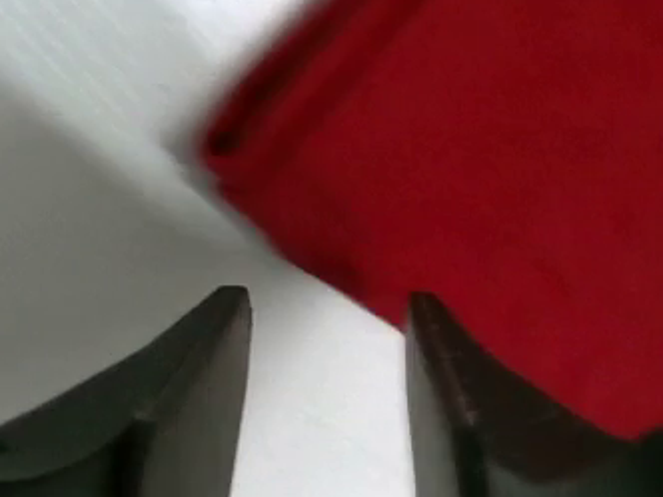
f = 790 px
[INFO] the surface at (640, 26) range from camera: 6.5 inches
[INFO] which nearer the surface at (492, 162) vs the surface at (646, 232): the surface at (492, 162)
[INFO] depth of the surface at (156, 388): 3.8 inches
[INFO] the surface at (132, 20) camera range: 4.7 inches
